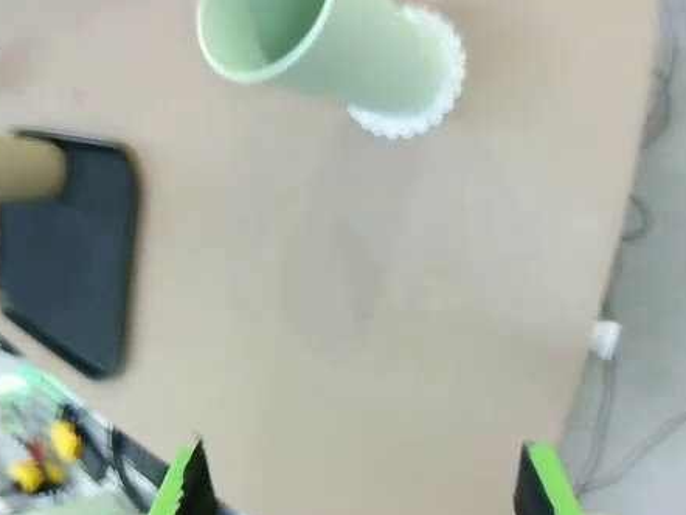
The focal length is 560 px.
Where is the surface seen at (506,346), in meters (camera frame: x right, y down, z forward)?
(0.109, 0.059, 0.361)

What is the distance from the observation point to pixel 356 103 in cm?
33.6

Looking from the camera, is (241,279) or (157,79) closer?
(241,279)

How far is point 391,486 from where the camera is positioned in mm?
407

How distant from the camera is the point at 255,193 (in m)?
0.465

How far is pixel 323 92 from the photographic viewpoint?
0.302 metres

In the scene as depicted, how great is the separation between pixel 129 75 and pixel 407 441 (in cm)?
45.8

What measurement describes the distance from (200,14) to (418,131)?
175 mm

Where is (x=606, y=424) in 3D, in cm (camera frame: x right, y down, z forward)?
(58.3, 36.0, 110.9)

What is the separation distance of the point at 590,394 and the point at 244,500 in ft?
2.982

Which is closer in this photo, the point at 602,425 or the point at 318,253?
the point at 318,253

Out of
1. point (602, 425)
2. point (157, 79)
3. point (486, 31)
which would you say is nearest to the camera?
point (486, 31)

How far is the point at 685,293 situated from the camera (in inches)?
40.30

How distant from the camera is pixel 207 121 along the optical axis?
1.617ft

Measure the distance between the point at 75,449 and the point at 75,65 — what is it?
63.3cm

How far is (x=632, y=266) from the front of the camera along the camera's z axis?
1.083m

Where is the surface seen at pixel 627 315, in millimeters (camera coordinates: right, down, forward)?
(607, 116, 1089)

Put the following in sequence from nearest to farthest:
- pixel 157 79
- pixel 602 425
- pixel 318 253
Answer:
pixel 318 253 < pixel 157 79 < pixel 602 425

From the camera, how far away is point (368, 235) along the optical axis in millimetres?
412

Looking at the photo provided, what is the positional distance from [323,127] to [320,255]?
9.9cm

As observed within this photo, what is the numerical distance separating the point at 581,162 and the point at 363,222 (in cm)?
16.2

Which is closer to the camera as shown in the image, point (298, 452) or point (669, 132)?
point (298, 452)

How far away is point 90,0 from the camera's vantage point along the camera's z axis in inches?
23.47
